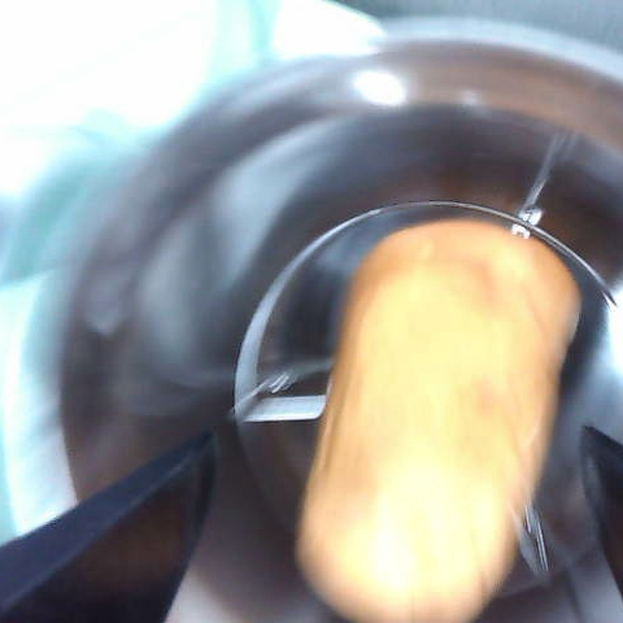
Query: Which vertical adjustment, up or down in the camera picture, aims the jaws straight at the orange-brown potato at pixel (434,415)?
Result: Needs to go up.
